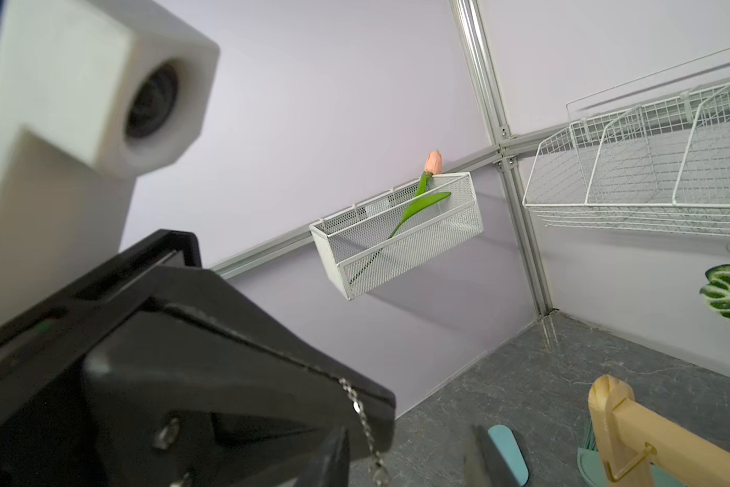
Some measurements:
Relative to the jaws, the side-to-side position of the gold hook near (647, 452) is 5 inches right.
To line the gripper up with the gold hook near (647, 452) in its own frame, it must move 4 inches down.
